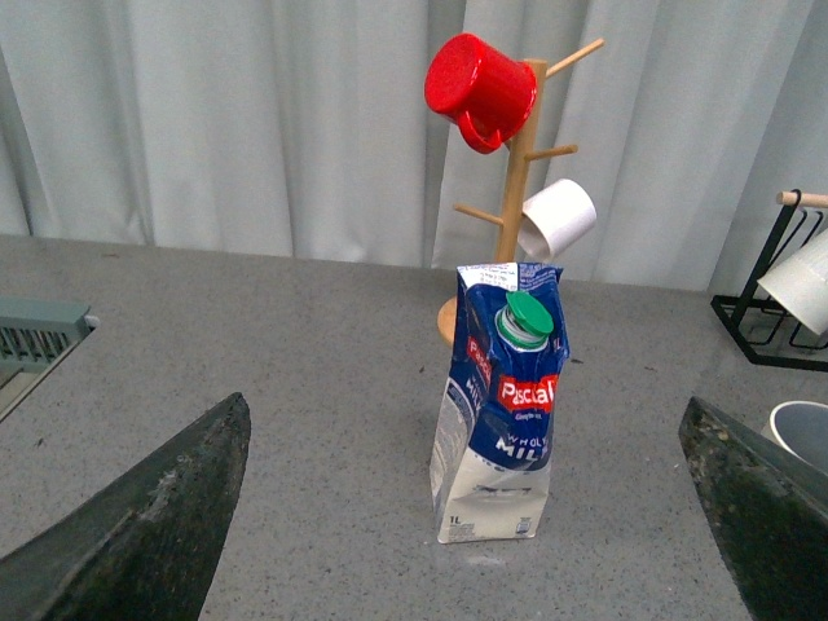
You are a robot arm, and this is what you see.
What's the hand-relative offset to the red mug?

Right 1.8 inches; up 0.8 inches; forward 14.3 inches.

